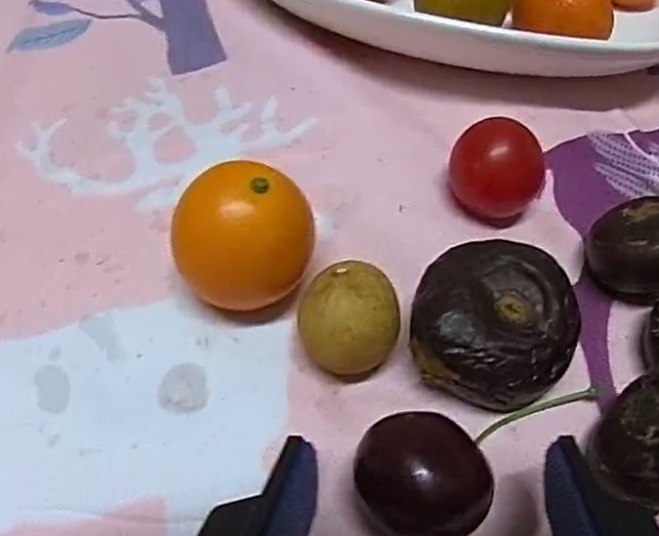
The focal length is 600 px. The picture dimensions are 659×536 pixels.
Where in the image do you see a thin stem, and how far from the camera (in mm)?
[536, 408], 143 mm

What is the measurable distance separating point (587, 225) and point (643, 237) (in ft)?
0.114

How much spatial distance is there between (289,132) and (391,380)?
0.098 meters

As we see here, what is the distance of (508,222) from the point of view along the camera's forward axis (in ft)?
0.604

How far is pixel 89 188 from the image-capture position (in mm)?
187

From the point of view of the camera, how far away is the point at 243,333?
15.6 cm

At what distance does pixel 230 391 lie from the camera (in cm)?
14.5

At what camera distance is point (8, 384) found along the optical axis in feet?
0.466

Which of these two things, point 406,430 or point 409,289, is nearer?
point 406,430

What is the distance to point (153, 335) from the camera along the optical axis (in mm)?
155

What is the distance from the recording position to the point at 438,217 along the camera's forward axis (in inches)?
7.21

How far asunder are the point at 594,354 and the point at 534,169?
59 mm

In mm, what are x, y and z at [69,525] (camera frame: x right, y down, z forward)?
(-62, 57, 121)

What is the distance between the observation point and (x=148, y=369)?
0.148 m

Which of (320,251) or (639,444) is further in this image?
(320,251)

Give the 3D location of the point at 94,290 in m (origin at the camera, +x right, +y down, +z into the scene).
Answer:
(-0.068, 0.006, 0.163)

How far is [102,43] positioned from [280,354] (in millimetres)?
180

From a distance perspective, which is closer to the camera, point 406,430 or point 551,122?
point 406,430
